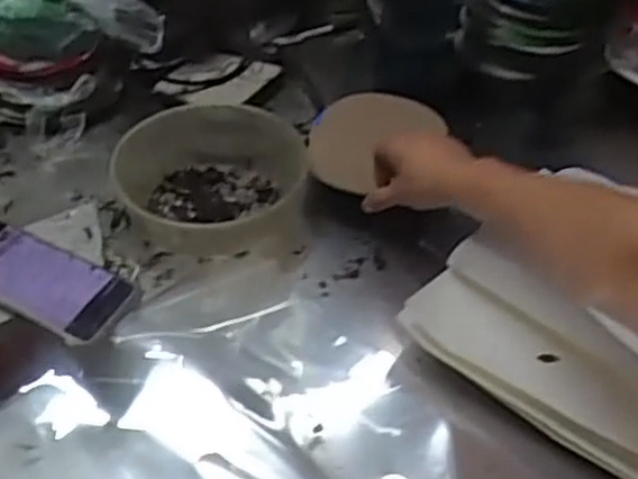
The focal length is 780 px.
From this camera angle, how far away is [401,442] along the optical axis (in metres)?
0.656

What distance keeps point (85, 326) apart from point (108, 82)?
0.445m

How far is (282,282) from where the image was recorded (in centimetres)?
77.6

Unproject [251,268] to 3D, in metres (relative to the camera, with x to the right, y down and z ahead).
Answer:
(-0.069, 0.029, 0.782)

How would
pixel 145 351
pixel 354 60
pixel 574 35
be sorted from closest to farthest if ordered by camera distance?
1. pixel 145 351
2. pixel 574 35
3. pixel 354 60

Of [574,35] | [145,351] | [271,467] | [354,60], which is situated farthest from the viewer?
[354,60]

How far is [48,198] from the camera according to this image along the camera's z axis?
2.956 ft

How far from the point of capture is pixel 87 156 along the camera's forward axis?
97.7cm

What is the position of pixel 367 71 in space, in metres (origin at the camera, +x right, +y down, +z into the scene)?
(0.057, -0.209, 1.012)

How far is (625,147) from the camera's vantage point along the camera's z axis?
893 millimetres

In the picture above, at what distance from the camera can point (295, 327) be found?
0.728 metres

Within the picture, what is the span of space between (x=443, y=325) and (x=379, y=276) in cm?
11.3

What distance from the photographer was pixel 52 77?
912 millimetres

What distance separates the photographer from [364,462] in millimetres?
643

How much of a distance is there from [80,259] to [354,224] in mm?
293

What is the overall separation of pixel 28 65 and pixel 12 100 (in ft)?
0.153

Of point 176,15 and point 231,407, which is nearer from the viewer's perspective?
point 231,407

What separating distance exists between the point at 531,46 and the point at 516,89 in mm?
49

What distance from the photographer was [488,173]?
0.666 m

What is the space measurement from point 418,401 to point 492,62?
0.456m

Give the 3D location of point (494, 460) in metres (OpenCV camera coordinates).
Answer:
(0.137, 0.176, 0.640)

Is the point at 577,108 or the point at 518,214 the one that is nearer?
the point at 518,214

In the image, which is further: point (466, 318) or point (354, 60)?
point (354, 60)
